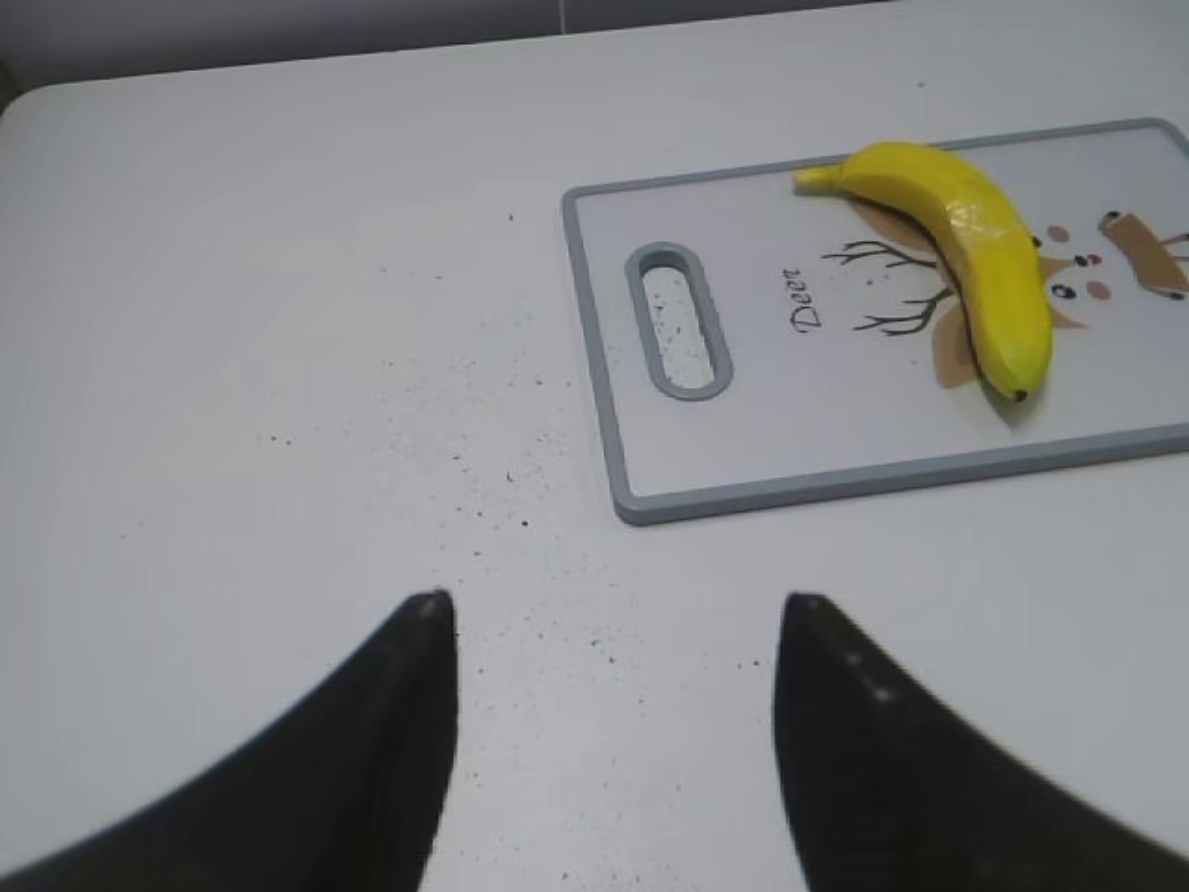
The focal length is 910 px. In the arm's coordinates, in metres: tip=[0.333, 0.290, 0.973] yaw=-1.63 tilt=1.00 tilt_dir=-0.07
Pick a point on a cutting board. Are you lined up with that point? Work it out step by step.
Cutting board: pixel (814, 380)
Spot straight below the gripper: below the image
Gap right in the image ≈ 0.104 m
Gap up in the image ≈ 0.238 m
Image right, in the arm's axes = (cos(yaw), sin(yaw)) = (cos(-1.63), sin(-1.63)) = (-0.059, -0.998)
Image up, in the arm's axes = (-sin(yaw), cos(yaw)) = (0.998, -0.059)
Move = gap right × image right + gap up × image up = 0.104 × (-0.059, -0.998) + 0.238 × (0.998, -0.059) = (0.231, -0.118) m
Goal = tip + move = (0.333, 0.290) + (0.231, -0.118) = (0.564, 0.172) m
Distance to move = √(0.231² + (-0.118)²) = 0.259 m
Lined up (within 0.02 m)? 0.259 ≥ 0.02, so no
